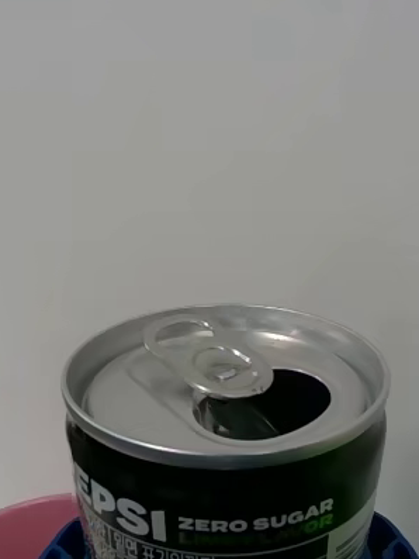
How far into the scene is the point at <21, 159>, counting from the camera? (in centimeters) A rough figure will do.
about 27 cm
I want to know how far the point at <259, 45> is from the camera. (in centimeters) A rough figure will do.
about 18 cm
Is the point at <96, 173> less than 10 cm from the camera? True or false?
false
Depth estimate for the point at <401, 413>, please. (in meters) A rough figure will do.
about 0.19 m
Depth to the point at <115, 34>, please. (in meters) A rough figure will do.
about 0.21 m
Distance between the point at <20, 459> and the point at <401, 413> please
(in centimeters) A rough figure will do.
about 31 cm
